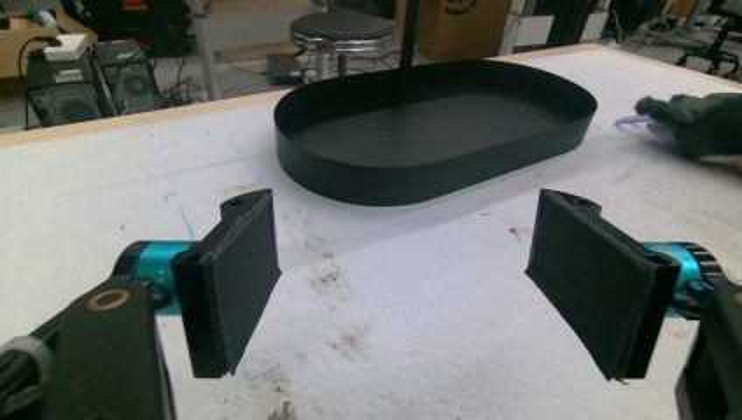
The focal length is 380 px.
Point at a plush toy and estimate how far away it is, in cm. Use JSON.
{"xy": [702, 119], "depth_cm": 31.9}
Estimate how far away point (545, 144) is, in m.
0.298
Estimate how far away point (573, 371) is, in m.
0.167
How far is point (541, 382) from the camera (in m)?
0.162
